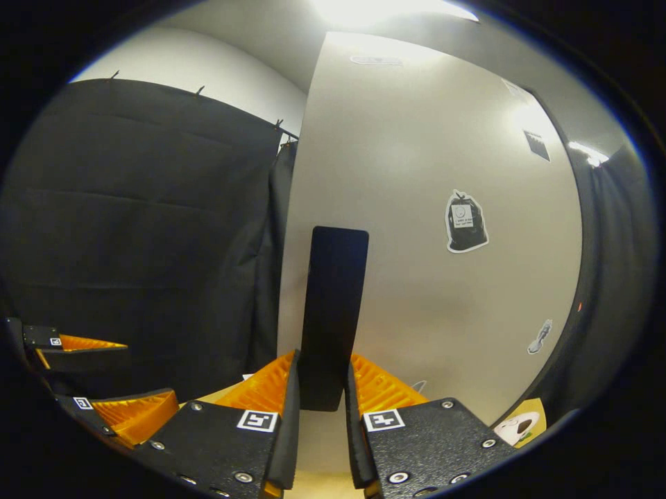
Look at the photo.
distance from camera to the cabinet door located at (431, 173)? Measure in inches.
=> About 5.0 in from the camera.
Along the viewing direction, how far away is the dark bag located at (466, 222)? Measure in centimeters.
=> Maybe 12.3 cm.
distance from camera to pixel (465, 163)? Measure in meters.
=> I'd estimate 0.124 m.
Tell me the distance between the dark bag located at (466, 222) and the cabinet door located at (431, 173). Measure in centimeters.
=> 4.2 cm or so.
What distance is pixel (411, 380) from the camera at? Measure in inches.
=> I'd estimate 4.9 in.
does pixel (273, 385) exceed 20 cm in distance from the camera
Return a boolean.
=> false
